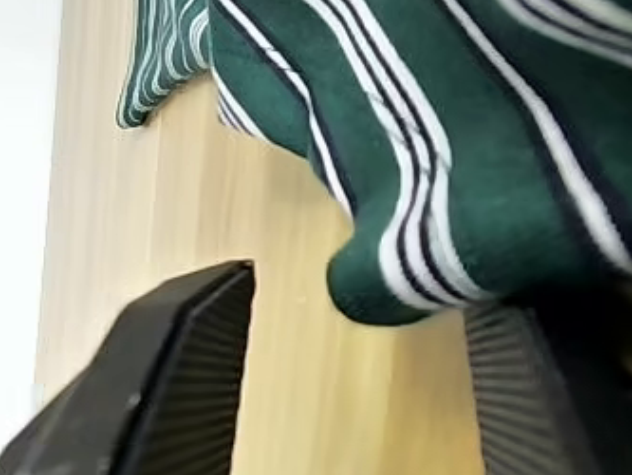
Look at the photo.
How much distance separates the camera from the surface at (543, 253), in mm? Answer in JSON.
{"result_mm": 71}
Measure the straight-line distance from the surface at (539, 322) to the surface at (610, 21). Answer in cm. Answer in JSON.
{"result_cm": 4}
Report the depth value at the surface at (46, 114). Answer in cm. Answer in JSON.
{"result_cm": 68}
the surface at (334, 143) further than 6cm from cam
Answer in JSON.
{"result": true}
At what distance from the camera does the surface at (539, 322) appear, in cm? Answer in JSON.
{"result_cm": 7}
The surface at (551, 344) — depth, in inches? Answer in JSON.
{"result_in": 3}
